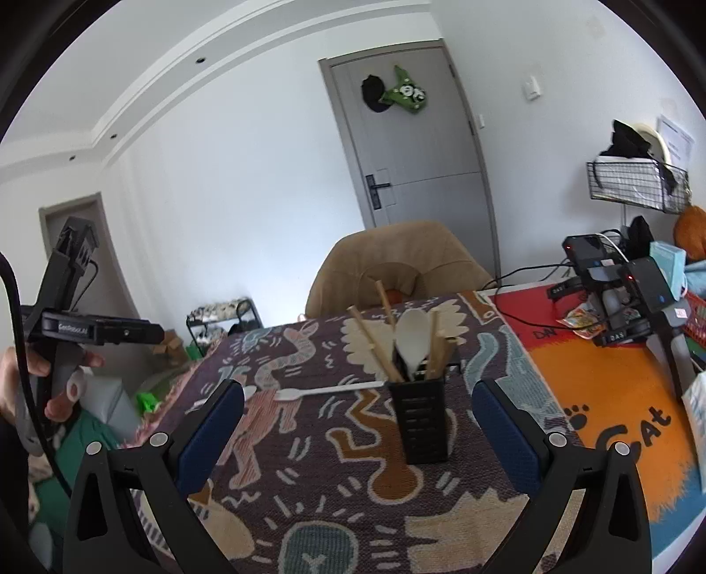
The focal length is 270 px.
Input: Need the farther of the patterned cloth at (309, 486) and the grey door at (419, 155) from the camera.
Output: the grey door
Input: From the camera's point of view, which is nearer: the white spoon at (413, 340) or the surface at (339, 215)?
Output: the white spoon at (413, 340)
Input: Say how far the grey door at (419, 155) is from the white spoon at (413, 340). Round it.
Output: 1.6 m
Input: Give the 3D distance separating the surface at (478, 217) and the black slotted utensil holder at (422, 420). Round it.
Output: 1.8 m
